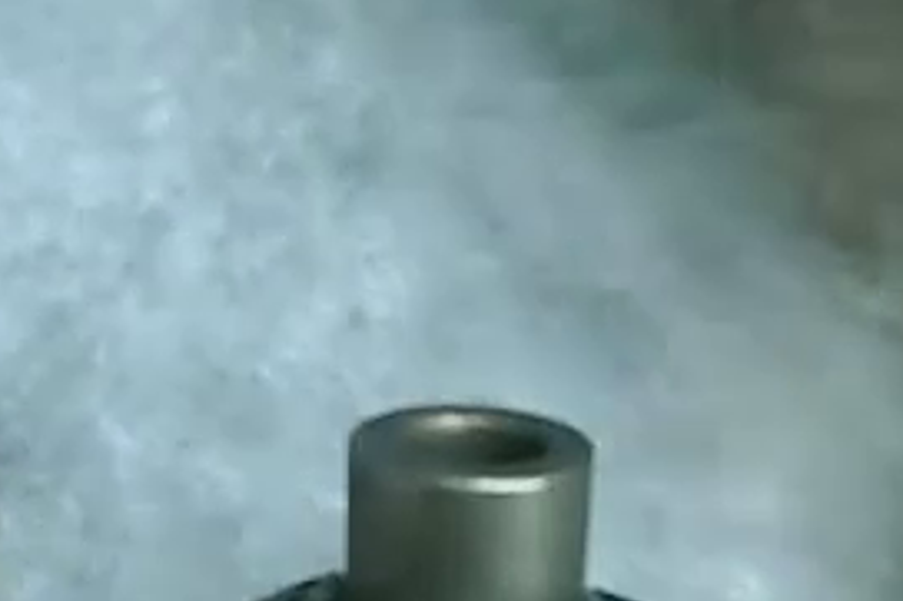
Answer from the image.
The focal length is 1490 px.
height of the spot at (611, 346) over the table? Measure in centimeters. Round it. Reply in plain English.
Measured up from the table, the spot at (611, 346) is at 0 centimeters.
